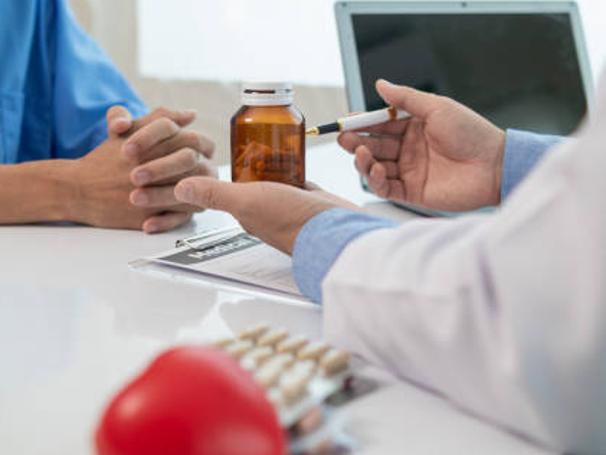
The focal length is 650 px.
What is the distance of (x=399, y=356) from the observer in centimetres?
43

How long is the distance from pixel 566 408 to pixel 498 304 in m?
0.06

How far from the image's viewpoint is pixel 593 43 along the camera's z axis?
1.73 metres

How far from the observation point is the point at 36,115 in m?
1.23

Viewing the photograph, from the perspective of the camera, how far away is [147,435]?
0.93 ft

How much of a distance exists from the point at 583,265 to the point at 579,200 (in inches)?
1.3

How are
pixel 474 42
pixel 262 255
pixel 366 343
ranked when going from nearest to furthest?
pixel 366 343 < pixel 262 255 < pixel 474 42

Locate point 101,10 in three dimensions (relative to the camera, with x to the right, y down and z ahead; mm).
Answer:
(-867, -932, 2717)

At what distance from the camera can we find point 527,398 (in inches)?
13.9

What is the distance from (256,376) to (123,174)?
1.84 feet

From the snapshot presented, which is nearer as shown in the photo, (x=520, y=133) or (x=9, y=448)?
(x=9, y=448)

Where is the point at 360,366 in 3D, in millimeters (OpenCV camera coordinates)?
(40, 98, 461)

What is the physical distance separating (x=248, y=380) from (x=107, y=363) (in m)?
0.19

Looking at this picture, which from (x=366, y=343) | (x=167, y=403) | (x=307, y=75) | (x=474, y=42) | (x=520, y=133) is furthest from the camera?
(x=307, y=75)

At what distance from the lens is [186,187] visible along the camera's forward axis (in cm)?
67

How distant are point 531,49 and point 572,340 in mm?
995

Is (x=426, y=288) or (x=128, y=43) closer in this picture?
(x=426, y=288)

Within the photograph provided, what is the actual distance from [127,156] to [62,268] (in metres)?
0.22

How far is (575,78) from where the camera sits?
123 cm

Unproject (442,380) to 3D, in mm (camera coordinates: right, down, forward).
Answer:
(86, 95, 410)

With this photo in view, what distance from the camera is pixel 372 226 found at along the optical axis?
1.71ft

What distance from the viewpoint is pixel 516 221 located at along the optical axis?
1.15ft

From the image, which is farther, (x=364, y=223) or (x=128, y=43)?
(x=128, y=43)
